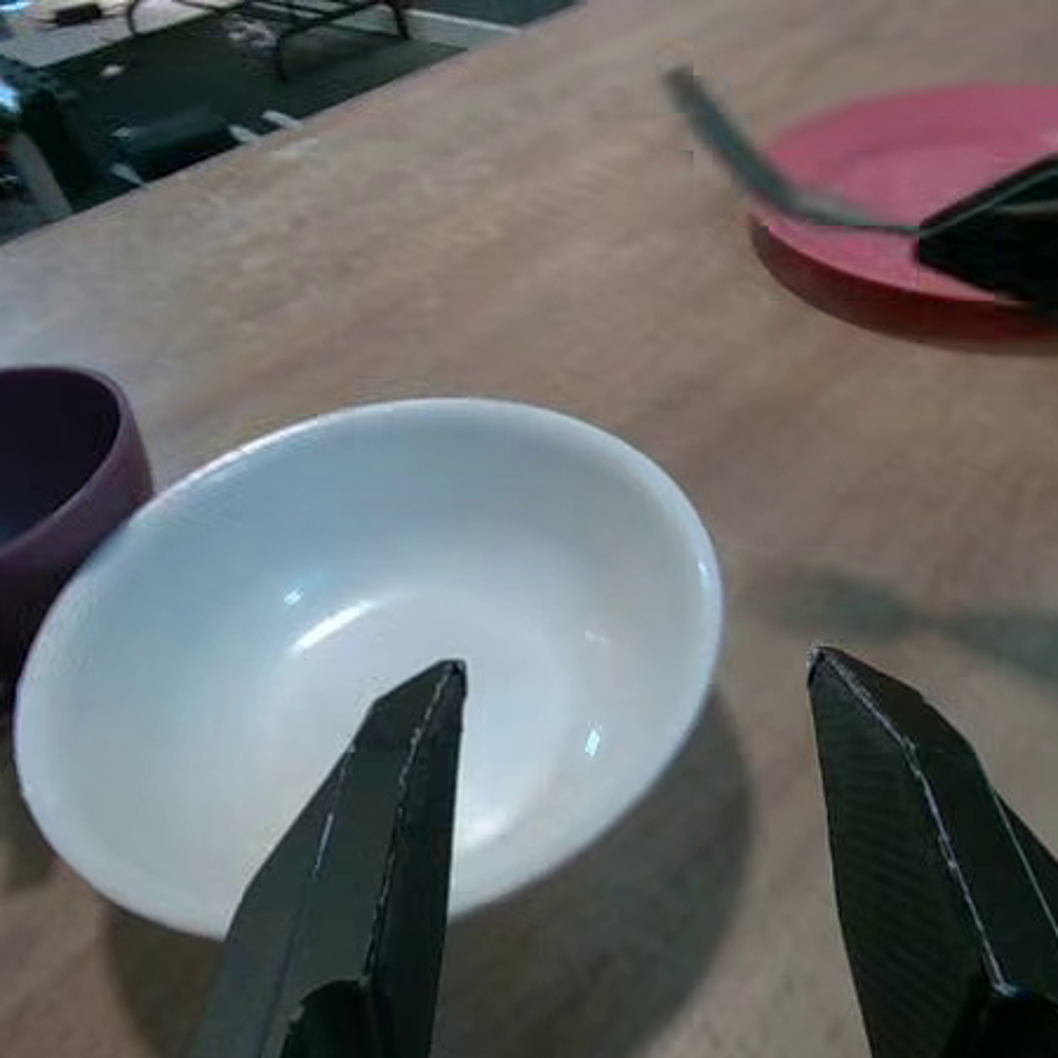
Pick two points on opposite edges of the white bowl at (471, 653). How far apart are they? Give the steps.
Physical size ≈ 15.3 cm
Edges: (20, 694), (721, 631)
Size in pixels = √((721 − 20)² + (694 − 631)²) = 704 px
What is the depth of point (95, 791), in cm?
20.1
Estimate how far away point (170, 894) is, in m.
0.176
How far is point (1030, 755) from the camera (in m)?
0.225
